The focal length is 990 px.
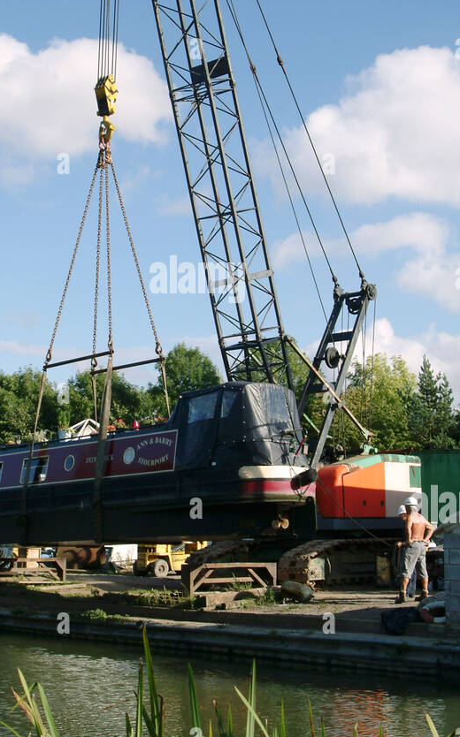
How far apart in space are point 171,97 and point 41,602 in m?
14.5

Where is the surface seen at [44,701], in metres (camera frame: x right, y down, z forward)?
(-0.58, 1.04, 3.14)

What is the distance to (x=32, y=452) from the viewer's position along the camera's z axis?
2134 centimetres

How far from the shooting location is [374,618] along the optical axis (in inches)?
582

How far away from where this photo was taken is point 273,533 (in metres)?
19.0

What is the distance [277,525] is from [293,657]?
4.99 metres

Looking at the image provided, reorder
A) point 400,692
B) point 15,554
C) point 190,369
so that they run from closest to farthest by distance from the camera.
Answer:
point 400,692 < point 15,554 < point 190,369

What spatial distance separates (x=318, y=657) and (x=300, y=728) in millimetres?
2855

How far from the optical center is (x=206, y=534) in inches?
739

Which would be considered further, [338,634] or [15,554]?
[15,554]

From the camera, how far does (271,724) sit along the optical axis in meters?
10.6

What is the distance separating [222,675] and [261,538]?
199 inches

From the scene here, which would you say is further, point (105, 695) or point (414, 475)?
point (414, 475)

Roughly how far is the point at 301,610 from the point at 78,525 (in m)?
6.12

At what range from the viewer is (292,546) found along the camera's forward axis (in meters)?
19.5

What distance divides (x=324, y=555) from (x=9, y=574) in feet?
28.1

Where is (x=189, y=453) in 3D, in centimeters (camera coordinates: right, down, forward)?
(-75, 158, 1847)

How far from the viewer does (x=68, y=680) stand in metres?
14.1

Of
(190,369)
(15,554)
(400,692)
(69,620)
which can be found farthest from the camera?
(190,369)

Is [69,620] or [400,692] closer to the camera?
[400,692]

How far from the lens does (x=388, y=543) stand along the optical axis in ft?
62.5

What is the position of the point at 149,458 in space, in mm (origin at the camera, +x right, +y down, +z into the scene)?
(-1536, 1716, 19033)

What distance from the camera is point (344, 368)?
2794 centimetres
